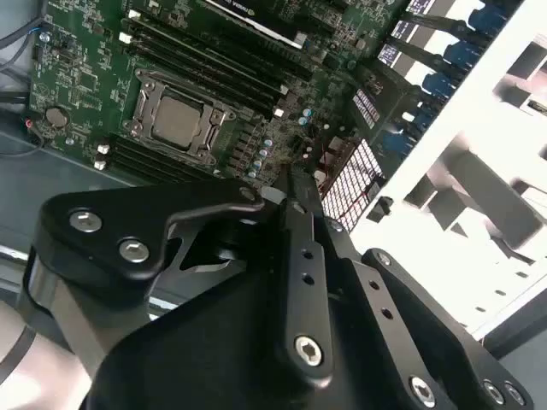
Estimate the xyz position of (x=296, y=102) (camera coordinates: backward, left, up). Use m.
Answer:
(-0.330, -0.023, 0.097)

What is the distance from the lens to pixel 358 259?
0.116m

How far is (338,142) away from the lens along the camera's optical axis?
1.095ft

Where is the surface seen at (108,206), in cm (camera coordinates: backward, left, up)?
(-8.2, 4.0, -0.1)

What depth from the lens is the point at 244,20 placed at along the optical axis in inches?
9.13

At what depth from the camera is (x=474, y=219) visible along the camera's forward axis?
0.409 metres

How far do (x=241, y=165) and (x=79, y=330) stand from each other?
0.306 m

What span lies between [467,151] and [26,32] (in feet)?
1.415

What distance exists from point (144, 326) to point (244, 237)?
53 millimetres

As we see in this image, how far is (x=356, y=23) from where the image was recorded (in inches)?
11.50

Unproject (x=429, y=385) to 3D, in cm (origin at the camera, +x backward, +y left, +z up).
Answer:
(-6.8, -3.2, -3.7)

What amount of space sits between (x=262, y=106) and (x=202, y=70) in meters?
0.065

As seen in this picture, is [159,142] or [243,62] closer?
[243,62]

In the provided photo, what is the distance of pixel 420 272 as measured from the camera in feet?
1.528

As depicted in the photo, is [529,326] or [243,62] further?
[529,326]

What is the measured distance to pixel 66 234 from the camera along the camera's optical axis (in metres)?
0.069

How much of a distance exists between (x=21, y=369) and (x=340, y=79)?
454mm

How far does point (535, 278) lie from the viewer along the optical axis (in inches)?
18.32

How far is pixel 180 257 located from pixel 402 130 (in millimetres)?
182

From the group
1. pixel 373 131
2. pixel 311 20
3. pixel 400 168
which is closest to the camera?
pixel 400 168

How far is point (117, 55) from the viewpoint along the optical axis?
31.2 centimetres

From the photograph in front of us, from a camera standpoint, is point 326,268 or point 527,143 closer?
point 326,268

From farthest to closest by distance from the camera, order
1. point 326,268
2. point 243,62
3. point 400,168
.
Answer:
point 243,62, point 400,168, point 326,268
